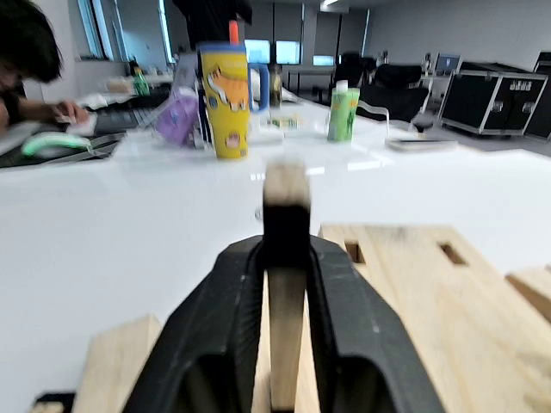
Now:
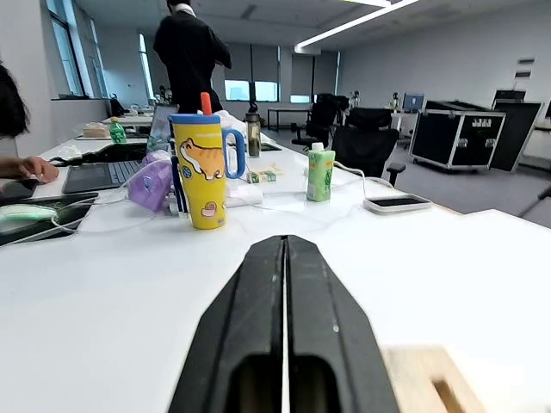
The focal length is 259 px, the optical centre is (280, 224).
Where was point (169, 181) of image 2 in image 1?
[194, 116]
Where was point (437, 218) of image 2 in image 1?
[461, 155]
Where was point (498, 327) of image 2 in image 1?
[510, 228]
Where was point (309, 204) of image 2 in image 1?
[330, 144]
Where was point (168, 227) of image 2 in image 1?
[193, 157]
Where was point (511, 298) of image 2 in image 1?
[528, 210]
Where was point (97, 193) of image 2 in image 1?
[125, 130]
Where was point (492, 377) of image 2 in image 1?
[500, 257]
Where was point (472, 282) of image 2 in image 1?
[489, 199]
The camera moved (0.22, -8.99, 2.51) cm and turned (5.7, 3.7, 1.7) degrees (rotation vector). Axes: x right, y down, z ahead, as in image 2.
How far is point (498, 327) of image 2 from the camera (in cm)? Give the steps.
Same point in image 1: (510, 228)
Lens distortion: small
Without the rotation = (510, 228) rotated by (-5.7, -3.7, -1.7) degrees = (483, 247)
Parallax in y = 247 - 327 = -80 px
Pixels from centre = 247 - 224 = 23 px
Depth = (focal length * move down - pixels from centre * move ahead) / parallax = (259 * (-8.99) - 23 * 2.51) / (-80) = (-2328.41 - 57.73) / (-80) = -2386.14 / (-80) = 29.8 cm
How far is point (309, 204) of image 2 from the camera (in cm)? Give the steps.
Same point in image 1: (330, 144)
Lens distortion: small
Without the rotation = (330, 144) rotated by (-5.7, -3.7, -1.7) degrees = (310, 171)
Parallax in y = 171 - 204 = -33 px
Pixels from centre = 171 - 224 = -53 px
Depth = (focal length * move down - pixels from centre * move ahead) / parallax = (259 * (-8.99) - (-53) * 2.51) / (-33) = (-2328.41 - (-133.03)) / (-33) = -2195.38 / (-33) = 66.5 cm
